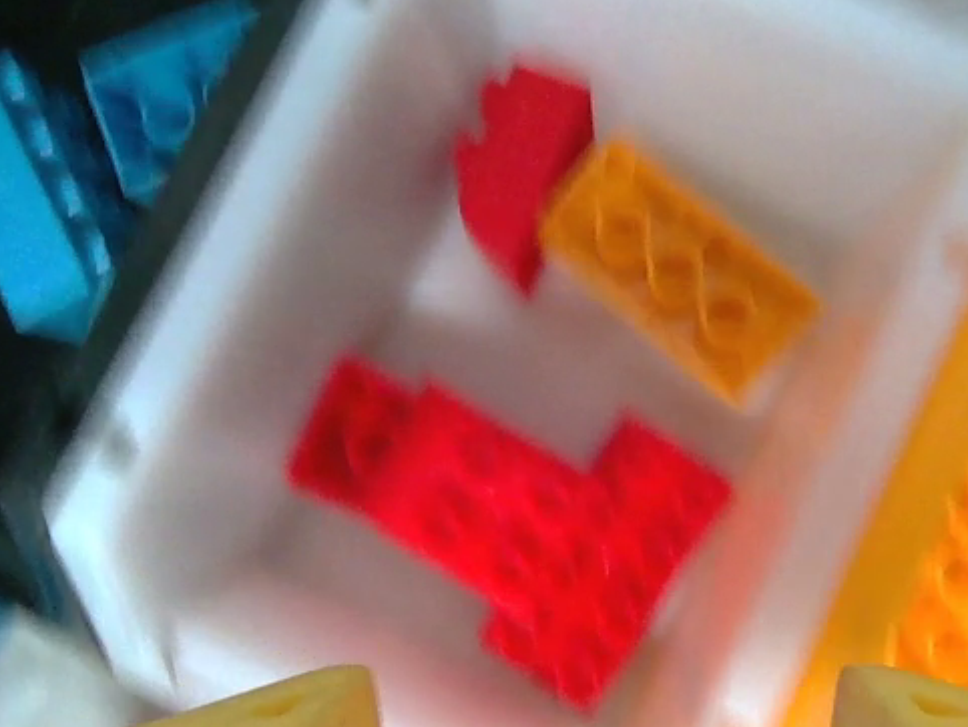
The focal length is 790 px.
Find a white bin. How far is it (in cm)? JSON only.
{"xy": [868, 135], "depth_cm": 15.6}
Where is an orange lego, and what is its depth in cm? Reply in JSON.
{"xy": [649, 248], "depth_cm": 18.0}
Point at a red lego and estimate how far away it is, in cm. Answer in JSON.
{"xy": [537, 115], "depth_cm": 17.8}
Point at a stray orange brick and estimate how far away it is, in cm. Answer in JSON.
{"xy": [960, 633], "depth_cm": 17.5}
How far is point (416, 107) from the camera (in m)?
0.161
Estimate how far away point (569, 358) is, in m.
0.205
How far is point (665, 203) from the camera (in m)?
0.179
